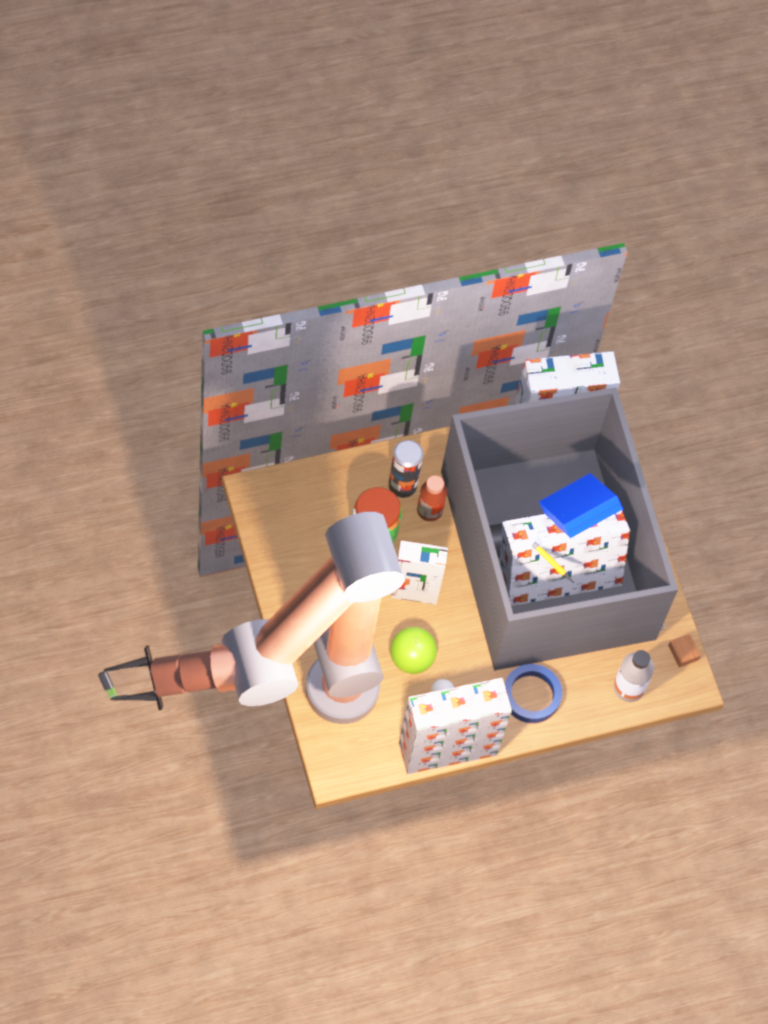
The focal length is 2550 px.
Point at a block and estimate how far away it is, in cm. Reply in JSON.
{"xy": [684, 650], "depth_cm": 451.1}
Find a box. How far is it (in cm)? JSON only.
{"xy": [420, 572], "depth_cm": 442.7}
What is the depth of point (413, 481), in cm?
457.1
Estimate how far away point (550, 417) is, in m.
4.532
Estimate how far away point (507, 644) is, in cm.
439.1
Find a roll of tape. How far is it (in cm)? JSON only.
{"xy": [542, 675], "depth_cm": 447.7}
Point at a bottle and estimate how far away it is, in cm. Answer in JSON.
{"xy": [432, 499], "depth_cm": 453.7}
